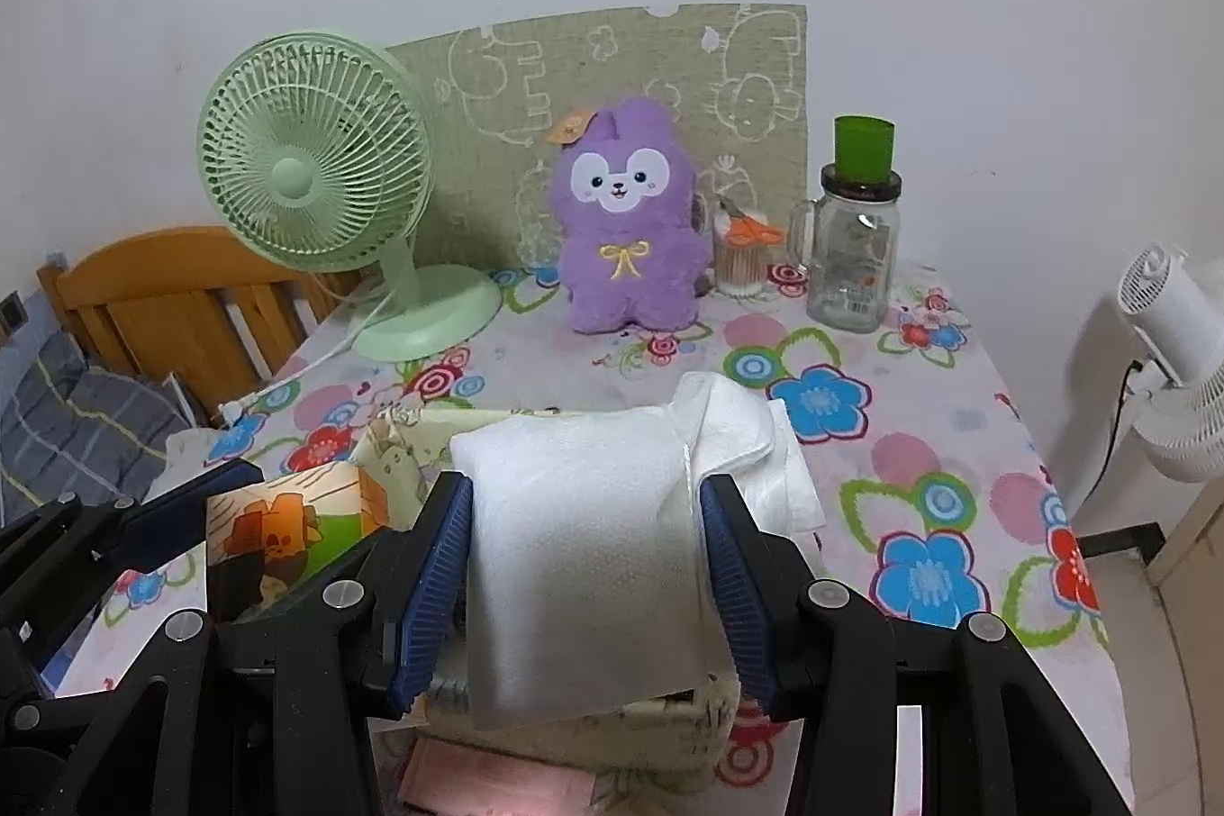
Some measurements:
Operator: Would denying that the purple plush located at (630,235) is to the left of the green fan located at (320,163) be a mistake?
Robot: No.
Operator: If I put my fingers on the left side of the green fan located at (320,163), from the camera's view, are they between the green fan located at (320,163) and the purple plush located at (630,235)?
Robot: No.
